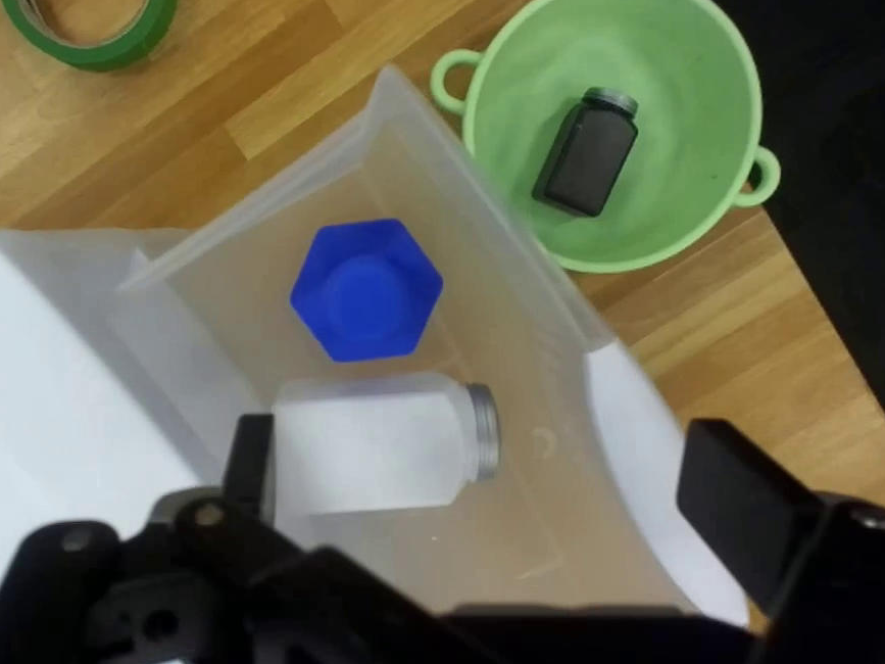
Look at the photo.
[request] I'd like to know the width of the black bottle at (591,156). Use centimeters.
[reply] About 4.1 cm
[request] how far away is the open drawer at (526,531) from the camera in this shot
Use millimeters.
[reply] About 264 mm
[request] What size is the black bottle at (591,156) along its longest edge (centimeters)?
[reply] About 7.0 cm
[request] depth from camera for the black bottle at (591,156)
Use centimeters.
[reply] About 42.2 cm
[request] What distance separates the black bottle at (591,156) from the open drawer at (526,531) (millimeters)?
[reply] About 246 mm
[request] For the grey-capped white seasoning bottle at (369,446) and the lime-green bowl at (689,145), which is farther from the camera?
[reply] The lime-green bowl
